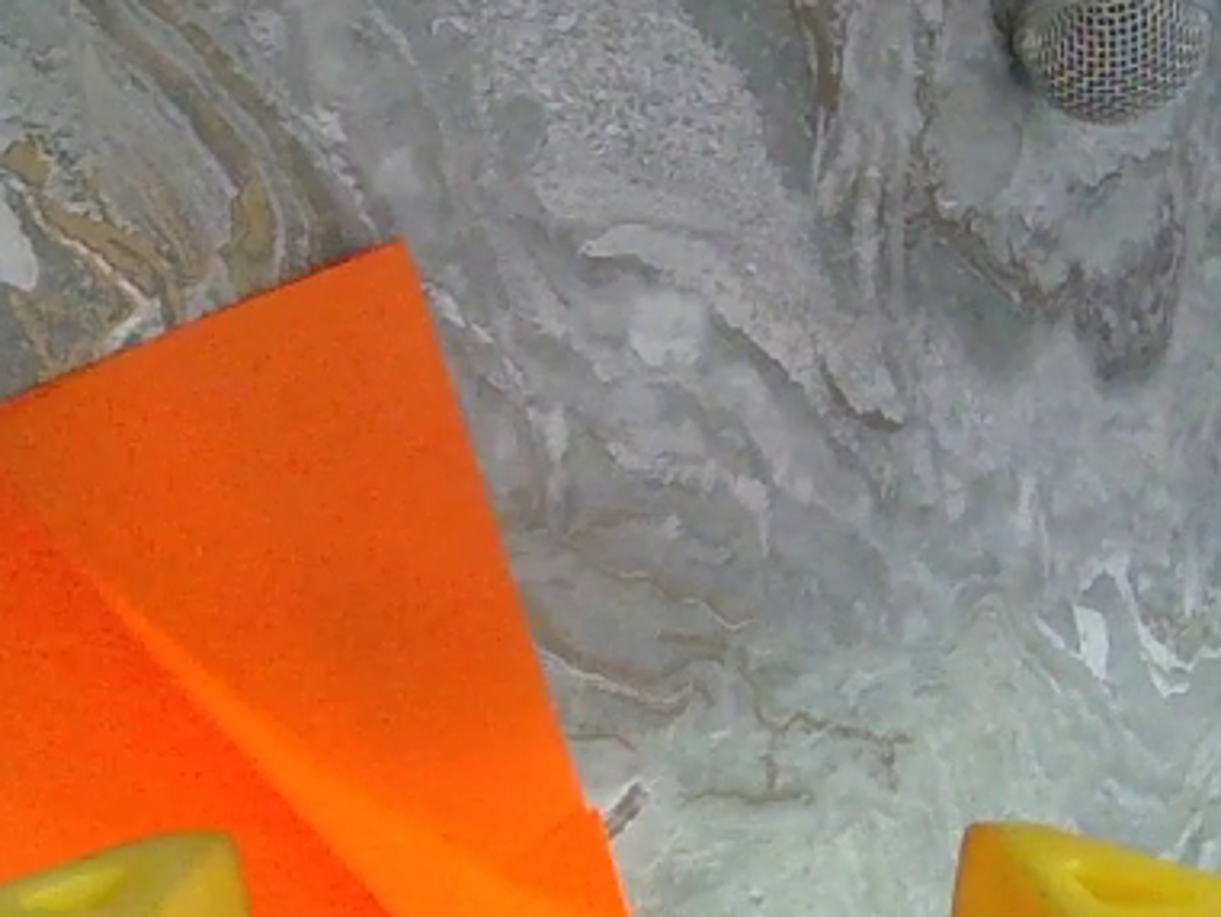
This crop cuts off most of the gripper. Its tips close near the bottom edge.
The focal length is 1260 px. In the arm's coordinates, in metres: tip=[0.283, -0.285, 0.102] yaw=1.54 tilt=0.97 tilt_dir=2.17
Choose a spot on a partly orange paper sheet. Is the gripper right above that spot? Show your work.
Partly orange paper sheet: at (193, 585)
Where the gripper would land: (47, 752)
Gap right in the picture ≈ 0.018 m
Gap up in the picture ≈ 0.020 m
Picture right, in the arm's axes = (cos(yaw), sin(yaw)) = (cos(1.54), sin(1.54)) = (0.031, 1.000)
Picture up, in the arm's axes = (-sin(yaw), cos(yaw)) = (-1.000, 0.031)
Move = gap right * picture right + gap up * picture up = 0.018 * (0.031, 1.000) + 0.020 * (-1.000, 0.031) = (-0.019, 0.019) m
Goal = tip + move = (0.283, -0.285) + (-0.019, 0.019) = (0.264, -0.266) m
Length of the move = sqrt((-0.019)^2 + 0.019^2) = 0.027 m
Lined up (within 0.02 m)? 0.027 >= 0.02, so no
